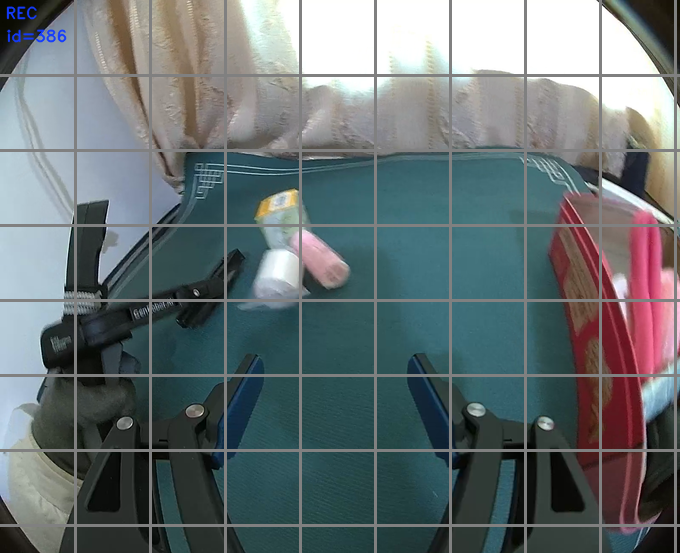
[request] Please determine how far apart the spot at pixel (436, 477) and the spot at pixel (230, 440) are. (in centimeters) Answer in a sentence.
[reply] The spot at pixel (230, 440) lies at a distance from the spot at pixel (436, 477) of about 10.8 centimetres.
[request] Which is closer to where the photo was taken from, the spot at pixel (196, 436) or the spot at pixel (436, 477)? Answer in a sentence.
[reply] Of the spot at pixel (196, 436) and the spot at pixel (436, 477), nearest the camera position is the spot at pixel (196, 436).
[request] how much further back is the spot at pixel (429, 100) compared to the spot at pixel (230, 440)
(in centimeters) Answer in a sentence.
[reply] Compared with the spot at pixel (230, 440), the spot at pixel (429, 100) is farther from the lens by 24.7 centimetres.
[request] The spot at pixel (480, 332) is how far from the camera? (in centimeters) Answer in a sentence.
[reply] Looking through the camera, the spot at pixel (480, 332) is about 15.8 centimetres away.
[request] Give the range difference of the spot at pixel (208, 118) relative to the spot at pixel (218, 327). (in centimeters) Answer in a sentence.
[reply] The spot at pixel (208, 118) sits deeper in the scene than the spot at pixel (218, 327), by 18.3 centimetres.
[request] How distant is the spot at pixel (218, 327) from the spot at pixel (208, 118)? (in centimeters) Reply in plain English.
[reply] Straight-line distance, the spot at pixel (208, 118) to the spot at pixel (218, 327): 46.3 centimetres.
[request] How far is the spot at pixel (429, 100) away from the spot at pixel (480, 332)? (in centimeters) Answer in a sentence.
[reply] The spot at pixel (480, 332) lies at a distance from the spot at pixel (429, 100) of about 37.1 centimetres.
